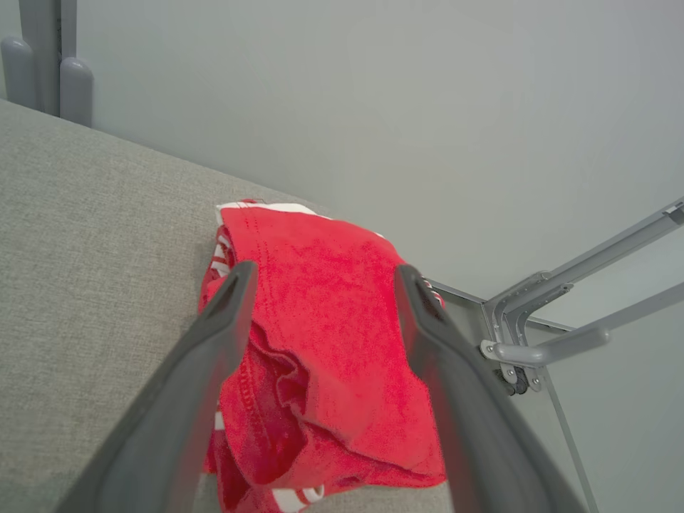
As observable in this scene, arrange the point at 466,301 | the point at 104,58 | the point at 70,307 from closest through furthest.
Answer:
the point at 70,307, the point at 104,58, the point at 466,301

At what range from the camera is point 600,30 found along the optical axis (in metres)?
0.438

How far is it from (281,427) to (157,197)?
0.191 metres

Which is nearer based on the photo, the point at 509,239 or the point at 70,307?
the point at 70,307

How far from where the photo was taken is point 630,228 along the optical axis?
714 millimetres

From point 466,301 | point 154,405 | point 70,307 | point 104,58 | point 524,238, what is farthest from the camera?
point 466,301

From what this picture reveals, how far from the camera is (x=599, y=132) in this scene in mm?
550

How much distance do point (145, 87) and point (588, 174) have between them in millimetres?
731

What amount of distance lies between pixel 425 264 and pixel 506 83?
1.347ft

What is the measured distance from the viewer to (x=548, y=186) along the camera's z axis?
0.635 m

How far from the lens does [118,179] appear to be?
0.243 metres

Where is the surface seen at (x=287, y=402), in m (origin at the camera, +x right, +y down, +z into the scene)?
(-0.023, 0.061, 0.145)

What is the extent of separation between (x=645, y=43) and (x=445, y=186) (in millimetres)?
322

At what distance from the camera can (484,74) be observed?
48.1cm

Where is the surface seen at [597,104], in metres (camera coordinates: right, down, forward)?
(0.377, -0.225, 0.514)

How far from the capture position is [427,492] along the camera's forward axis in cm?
23.4

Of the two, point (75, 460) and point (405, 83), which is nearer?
point (75, 460)

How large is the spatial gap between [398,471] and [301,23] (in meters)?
0.476

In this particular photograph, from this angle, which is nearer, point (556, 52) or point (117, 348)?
point (117, 348)

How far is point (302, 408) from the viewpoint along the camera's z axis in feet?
0.465

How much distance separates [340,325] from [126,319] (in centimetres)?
11.9

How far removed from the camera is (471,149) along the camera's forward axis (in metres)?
0.572

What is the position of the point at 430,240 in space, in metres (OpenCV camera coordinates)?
(0.186, -0.035, 0.743)
